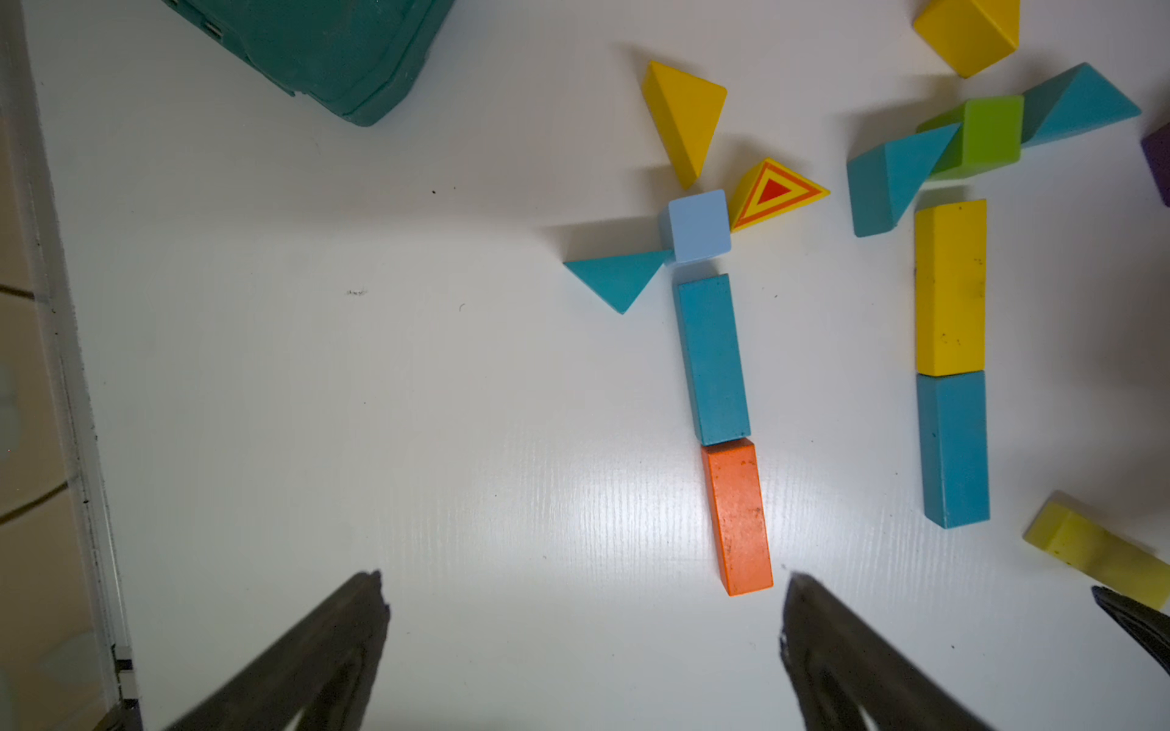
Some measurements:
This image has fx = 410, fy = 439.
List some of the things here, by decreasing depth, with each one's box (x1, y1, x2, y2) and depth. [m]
1. orange rectangular block: [702, 439, 773, 596]; 0.243 m
2. blue rectangular block: [917, 371, 990, 528]; 0.241 m
3. blue rectangular block: [675, 275, 750, 446]; 0.231 m
4. yellow rectangular block: [916, 200, 987, 376]; 0.228 m
5. blue triangular block: [565, 250, 672, 314]; 0.213 m
6. blue triangular block: [847, 124, 960, 237]; 0.212 m
7. blue rectangular block: [659, 190, 731, 264]; 0.210 m
8. yellow triangular block: [729, 159, 830, 232]; 0.209 m
9. yellow cube block: [913, 0, 1020, 78]; 0.209 m
10. green cube block: [917, 95, 1024, 180]; 0.205 m
11. yellow triangular block: [642, 61, 727, 189]; 0.203 m
12. green plastic case: [163, 0, 453, 126]; 0.182 m

